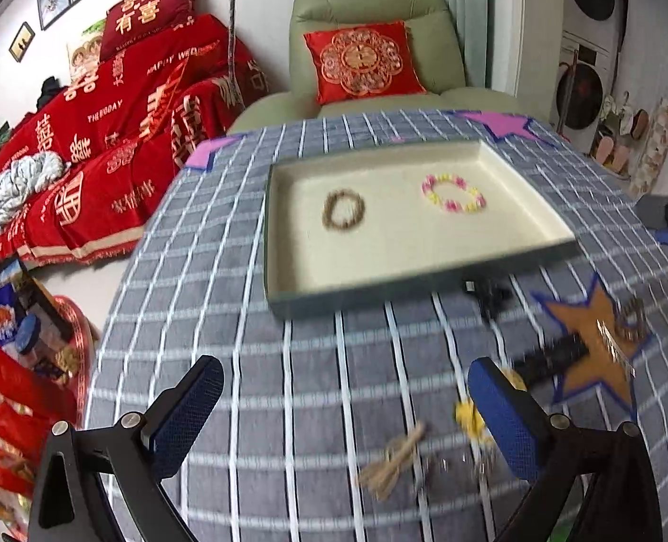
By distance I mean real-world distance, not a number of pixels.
Tell me the distance between point (355, 330) and point (549, 177). Tell me briefly.
Looks like 368 millimetres.
Checking: how far is point (359, 35) from my camera right now? Tell me briefly.
Maybe 869 millimetres.
point (524, 195) vs point (549, 177), which is further away
Tell me briefly.
Point (549, 177) is deeper.
